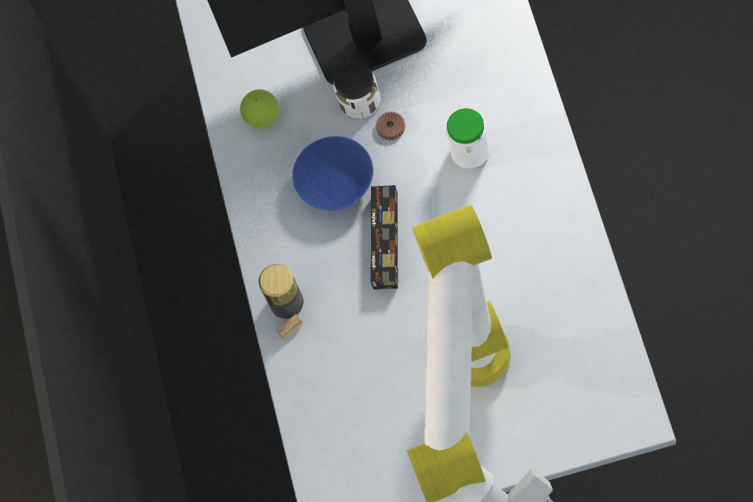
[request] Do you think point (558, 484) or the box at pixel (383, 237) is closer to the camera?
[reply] The box at pixel (383, 237)
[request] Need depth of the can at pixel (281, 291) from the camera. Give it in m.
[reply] Around 3.44 m
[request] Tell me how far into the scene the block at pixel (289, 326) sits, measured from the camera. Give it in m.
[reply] Around 3.52 m
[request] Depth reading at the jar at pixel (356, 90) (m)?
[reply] Around 3.62 m
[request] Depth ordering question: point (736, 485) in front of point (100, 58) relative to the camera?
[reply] Yes
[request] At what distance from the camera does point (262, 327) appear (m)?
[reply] Around 3.55 m
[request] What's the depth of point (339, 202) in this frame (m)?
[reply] Around 3.63 m
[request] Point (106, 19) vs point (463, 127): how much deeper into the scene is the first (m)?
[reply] Around 1.40 m
